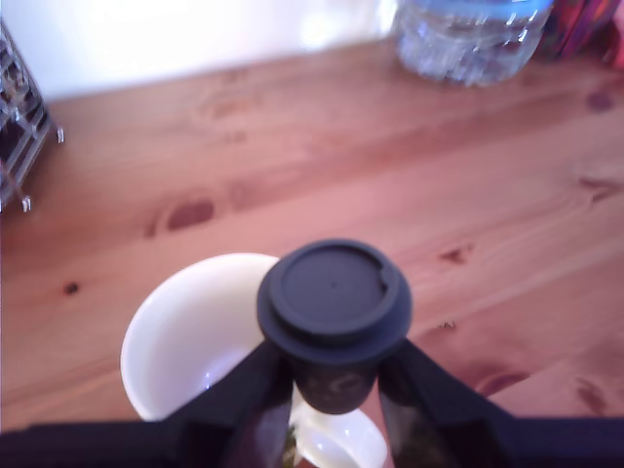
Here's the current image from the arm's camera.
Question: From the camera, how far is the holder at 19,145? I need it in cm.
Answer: 33.3 cm

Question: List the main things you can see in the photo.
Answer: dark capsule-like object, white mug, clear plastic container, wire mesh rack, wooden table, gripper

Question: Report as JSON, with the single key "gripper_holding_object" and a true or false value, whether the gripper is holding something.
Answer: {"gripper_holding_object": true}

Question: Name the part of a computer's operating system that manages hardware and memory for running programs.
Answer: the kernel

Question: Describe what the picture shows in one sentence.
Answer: A gripper holds a dark, round-topped object above a wooden table, with a white mug beneath it, a wire mesh rack at the left and a clear plastic container in the background.

